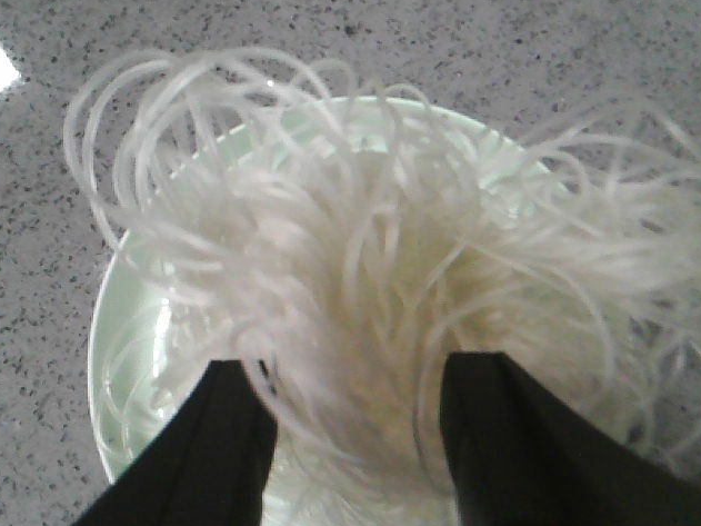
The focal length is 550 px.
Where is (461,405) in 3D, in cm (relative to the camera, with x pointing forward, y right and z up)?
(9.8, 2.0, -2.5)

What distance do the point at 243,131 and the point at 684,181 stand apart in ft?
0.538

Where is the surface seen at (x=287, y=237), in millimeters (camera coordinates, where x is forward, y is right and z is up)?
(135, -16, 6)

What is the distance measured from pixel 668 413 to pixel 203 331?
0.535 feet

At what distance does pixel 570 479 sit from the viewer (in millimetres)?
78

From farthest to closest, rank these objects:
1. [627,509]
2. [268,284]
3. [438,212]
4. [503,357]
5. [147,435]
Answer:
[147,435] → [438,212] → [268,284] → [503,357] → [627,509]

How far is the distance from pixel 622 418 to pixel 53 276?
0.679 feet

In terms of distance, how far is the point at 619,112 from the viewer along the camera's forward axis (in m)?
0.213

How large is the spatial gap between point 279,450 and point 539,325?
83mm

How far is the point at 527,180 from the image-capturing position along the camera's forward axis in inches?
7.33

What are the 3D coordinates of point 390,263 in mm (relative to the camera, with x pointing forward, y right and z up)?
(136, 10, 0)

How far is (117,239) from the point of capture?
207mm

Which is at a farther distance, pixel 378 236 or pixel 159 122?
pixel 159 122

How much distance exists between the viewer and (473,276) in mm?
153

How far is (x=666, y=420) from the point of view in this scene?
0.643 ft

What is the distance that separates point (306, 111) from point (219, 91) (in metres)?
0.059

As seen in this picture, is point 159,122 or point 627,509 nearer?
point 627,509

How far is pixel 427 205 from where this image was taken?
0.152 m

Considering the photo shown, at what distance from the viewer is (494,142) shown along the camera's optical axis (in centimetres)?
19.1

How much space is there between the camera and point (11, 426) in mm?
199

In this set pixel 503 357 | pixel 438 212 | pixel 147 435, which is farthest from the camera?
pixel 147 435

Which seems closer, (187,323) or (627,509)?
(627,509)

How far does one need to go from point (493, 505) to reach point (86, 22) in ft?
0.766
